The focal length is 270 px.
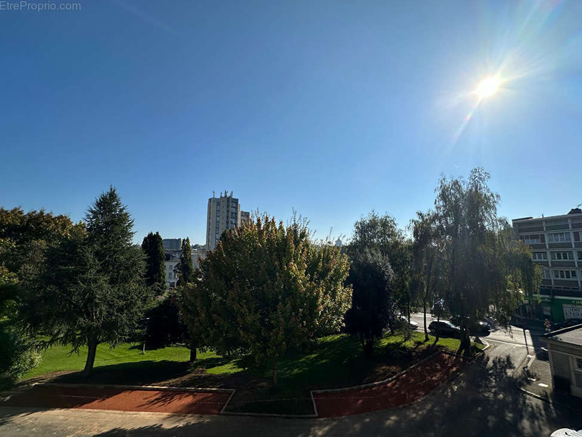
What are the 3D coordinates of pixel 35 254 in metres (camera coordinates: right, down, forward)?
(-25.15, 3.65, 26.98)

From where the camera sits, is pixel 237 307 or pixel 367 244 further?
pixel 367 244

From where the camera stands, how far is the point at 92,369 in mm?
19009

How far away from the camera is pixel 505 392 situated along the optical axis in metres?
15.9

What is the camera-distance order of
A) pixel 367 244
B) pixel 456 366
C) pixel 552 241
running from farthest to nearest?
pixel 552 241, pixel 367 244, pixel 456 366

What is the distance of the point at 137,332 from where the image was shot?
20.2 meters

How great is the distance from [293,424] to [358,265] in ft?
39.7

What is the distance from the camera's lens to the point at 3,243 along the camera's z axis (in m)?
28.9

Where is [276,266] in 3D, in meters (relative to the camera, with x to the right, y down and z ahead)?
(-0.75, 2.58, 14.27)

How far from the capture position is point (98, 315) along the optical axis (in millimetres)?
17497

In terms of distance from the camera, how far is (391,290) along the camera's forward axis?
21.2m

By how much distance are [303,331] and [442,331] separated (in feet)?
84.2

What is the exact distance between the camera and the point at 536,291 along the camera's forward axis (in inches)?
1085

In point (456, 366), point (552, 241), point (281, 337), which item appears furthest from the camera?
point (552, 241)

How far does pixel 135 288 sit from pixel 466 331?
26576 mm

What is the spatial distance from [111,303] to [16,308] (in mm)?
5503

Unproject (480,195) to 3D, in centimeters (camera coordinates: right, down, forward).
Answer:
(1580, -182, 2251)

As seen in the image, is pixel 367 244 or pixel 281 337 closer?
pixel 281 337

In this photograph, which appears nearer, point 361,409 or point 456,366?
point 361,409

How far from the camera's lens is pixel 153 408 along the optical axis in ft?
47.2

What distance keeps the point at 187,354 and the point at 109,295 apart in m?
11.8

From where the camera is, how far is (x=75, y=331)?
1785 centimetres

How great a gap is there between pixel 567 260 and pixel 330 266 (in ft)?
156
